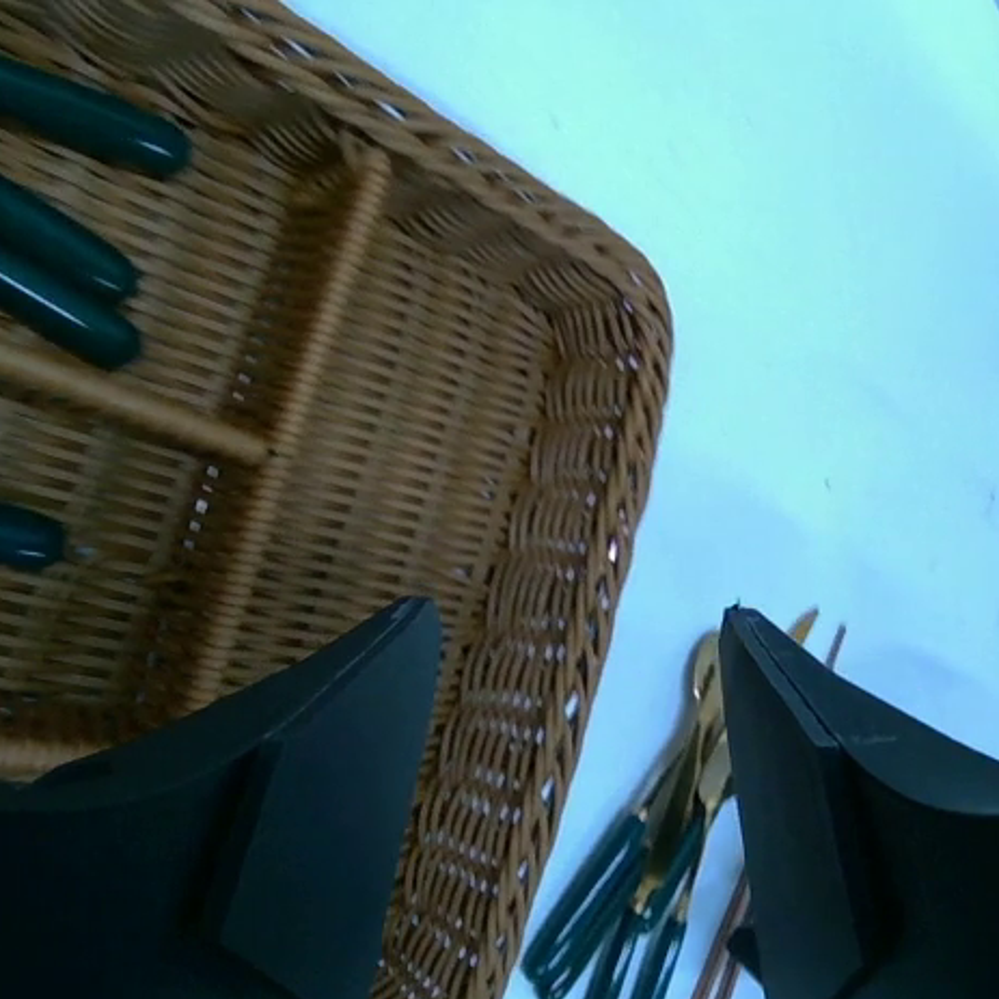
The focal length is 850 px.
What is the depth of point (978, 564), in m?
0.605
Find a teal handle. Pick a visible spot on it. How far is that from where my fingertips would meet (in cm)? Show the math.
Where the fingertips would meet: at (572, 620), depth ~ 14.9 cm
Teal handle: at (76, 117), depth ~ 21.5 cm
Ahead = object depth - fingertip depth = 21.5 - 14.9 = 6.6 cm
Right of the fingertips ~ -13.0 cm
Down from the fingertips ~ -12.1 cm
Straight-line distance = sqrt(ahead**2 + right**2 + down**2) = sqrt(6.6**2 + (-13.0)**2 + (-12.1)**2) = 18.9 cm
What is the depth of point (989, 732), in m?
0.649
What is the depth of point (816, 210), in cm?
44.4
